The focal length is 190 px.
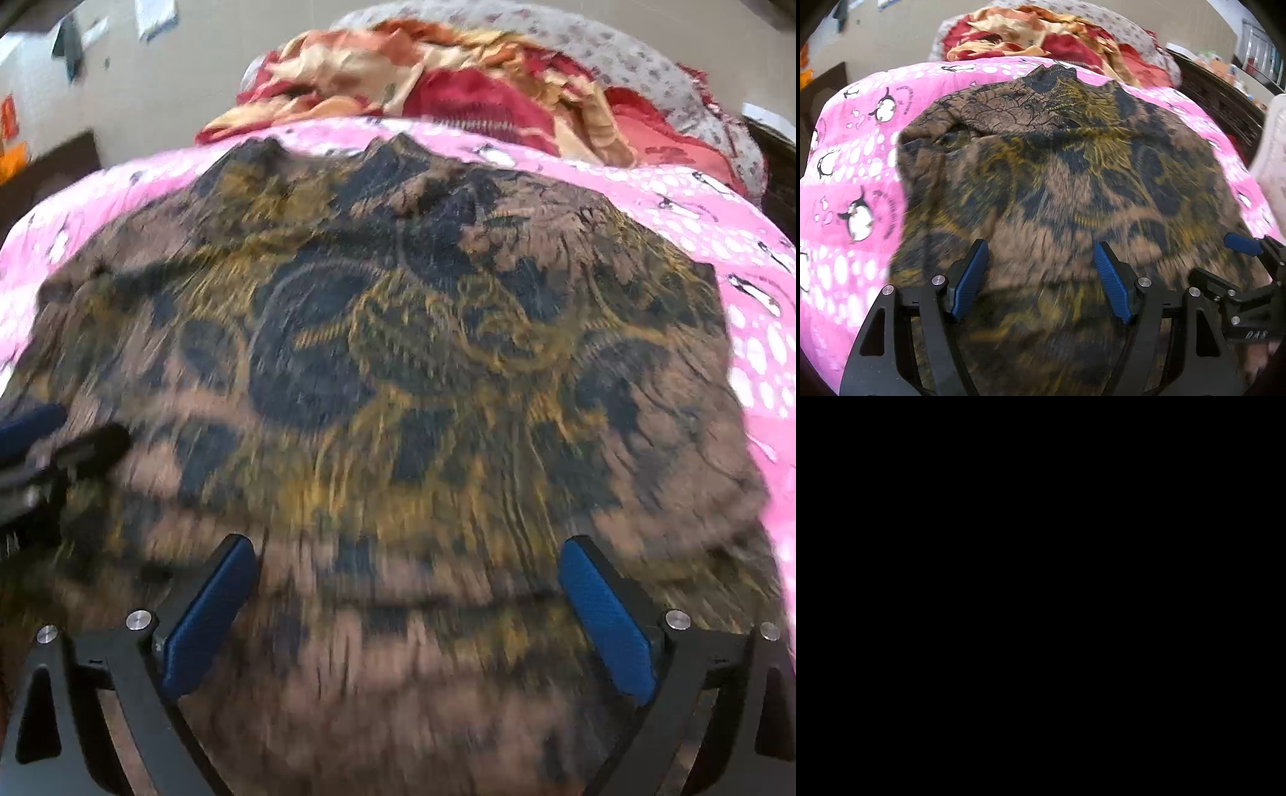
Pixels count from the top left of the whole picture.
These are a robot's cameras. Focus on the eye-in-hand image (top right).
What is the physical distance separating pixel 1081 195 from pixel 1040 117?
3.63 inches

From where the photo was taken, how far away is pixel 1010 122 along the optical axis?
0.570 feet

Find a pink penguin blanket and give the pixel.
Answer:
(854, 146)

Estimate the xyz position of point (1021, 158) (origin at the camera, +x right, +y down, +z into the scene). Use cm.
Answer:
(-1.4, -3.1, 14.2)

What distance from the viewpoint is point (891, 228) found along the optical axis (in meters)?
0.115

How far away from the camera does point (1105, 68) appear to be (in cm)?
56.3

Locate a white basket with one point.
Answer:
(1273, 152)

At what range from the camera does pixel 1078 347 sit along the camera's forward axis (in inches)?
3.17

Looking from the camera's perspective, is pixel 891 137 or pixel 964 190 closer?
pixel 964 190

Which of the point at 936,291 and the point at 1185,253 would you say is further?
the point at 1185,253

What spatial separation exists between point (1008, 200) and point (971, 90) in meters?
0.134

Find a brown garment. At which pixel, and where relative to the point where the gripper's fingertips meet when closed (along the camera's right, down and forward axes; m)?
(1058, 182), offset (0.014, -0.047, 0.012)

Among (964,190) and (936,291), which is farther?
(964,190)

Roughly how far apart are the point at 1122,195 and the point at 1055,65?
170 mm

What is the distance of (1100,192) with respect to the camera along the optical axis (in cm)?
14.3

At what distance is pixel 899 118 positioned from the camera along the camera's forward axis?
15.1 cm

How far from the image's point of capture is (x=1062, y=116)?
17.1 cm

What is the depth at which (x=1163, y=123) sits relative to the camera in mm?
208

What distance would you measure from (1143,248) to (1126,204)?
0.124 ft

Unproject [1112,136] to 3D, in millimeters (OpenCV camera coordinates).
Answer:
(71, -62, 168)
